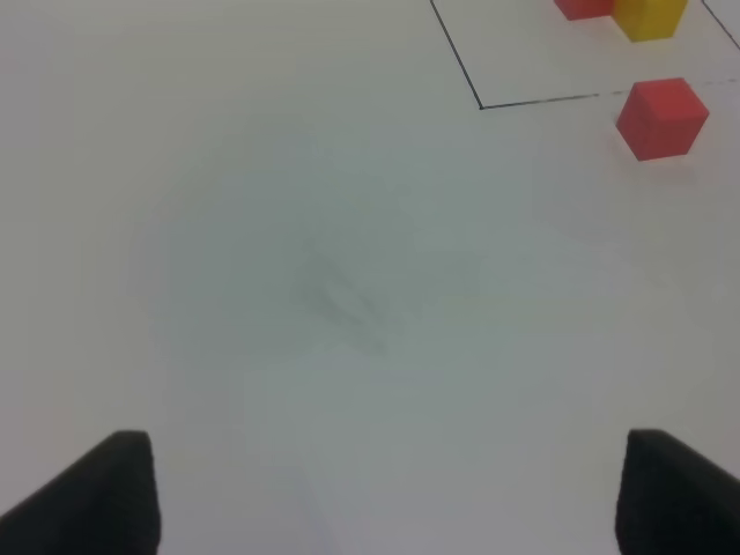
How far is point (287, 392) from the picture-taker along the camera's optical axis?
342 mm

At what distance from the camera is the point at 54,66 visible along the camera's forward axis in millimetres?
471

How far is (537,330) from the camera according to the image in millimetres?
376

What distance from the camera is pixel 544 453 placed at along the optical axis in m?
0.334

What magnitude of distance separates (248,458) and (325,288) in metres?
0.103

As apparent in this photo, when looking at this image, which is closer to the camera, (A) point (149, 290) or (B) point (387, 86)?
(A) point (149, 290)

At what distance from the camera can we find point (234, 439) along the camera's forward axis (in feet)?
1.071

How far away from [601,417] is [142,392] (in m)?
0.224

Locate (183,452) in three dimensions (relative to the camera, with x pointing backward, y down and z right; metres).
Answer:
(-0.322, 0.078, -0.088)

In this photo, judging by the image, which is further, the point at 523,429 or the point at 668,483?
the point at 523,429

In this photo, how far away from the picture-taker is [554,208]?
0.429 meters

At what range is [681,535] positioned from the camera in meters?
0.096

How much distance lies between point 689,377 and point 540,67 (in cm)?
25.9

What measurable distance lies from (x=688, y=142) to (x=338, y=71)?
23.8cm

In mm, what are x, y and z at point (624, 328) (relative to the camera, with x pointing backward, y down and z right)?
(-381, 25, 134)

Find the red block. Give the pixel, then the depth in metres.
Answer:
[663, 117], 0.436 metres

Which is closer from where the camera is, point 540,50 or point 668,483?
point 668,483

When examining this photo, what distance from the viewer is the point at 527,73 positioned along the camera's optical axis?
51.1cm
